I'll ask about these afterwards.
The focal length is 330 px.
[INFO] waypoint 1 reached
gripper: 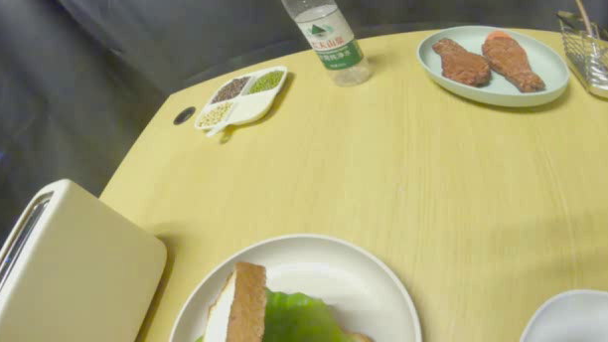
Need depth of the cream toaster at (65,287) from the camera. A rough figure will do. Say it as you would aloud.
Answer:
eight inches
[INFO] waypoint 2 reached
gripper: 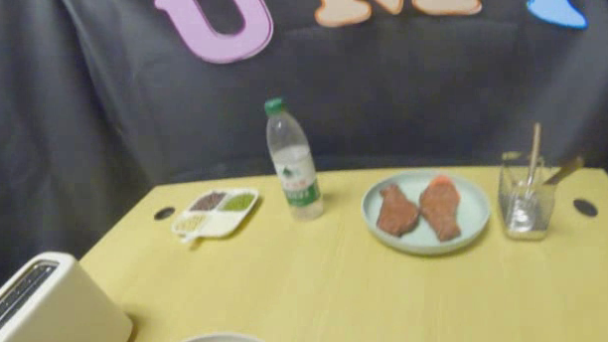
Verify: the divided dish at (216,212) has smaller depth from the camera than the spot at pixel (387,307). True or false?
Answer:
false
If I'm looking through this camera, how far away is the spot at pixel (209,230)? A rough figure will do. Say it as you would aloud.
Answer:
twenty-two inches
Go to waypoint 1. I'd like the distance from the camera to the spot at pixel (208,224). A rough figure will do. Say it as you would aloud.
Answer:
fourteen inches
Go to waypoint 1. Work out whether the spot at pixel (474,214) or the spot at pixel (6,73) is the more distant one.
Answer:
the spot at pixel (6,73)
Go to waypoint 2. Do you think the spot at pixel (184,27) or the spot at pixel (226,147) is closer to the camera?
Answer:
the spot at pixel (184,27)
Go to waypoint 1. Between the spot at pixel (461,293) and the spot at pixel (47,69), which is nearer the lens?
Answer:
the spot at pixel (461,293)
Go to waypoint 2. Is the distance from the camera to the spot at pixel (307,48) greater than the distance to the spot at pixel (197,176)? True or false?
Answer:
false
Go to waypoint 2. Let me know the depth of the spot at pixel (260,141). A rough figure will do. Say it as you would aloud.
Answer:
thirty-two inches
